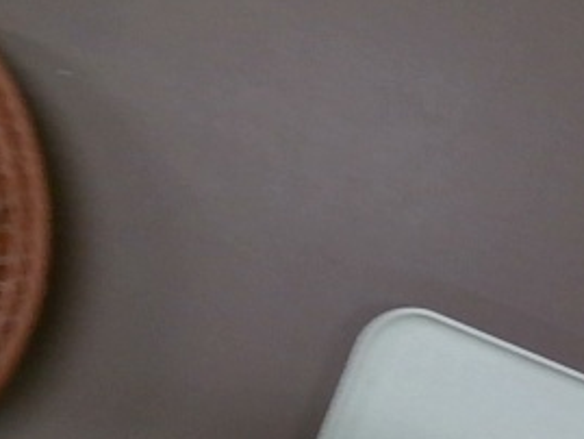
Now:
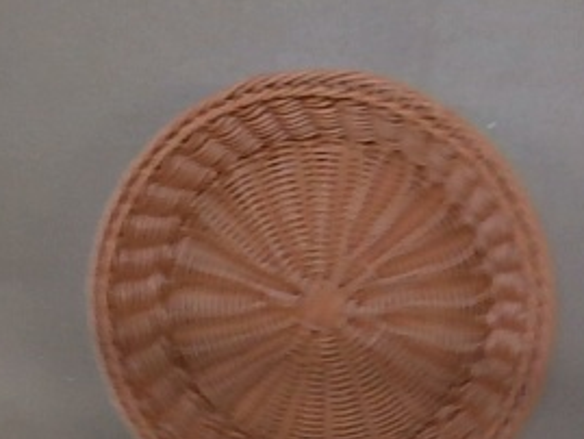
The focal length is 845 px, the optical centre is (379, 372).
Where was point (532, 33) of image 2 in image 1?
out of view
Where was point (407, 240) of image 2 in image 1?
out of view
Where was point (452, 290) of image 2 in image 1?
out of view
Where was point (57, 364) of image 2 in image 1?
out of view
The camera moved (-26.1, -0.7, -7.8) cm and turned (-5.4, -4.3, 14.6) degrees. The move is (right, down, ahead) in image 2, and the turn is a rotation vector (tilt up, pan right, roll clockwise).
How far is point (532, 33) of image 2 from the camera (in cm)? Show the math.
Match in image 1: out of view, so can't triangulate
Depth ≈ 54.1 cm
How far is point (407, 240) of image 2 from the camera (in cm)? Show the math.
Match in image 1: out of view, so can't triangulate
Depth ≈ 55.8 cm
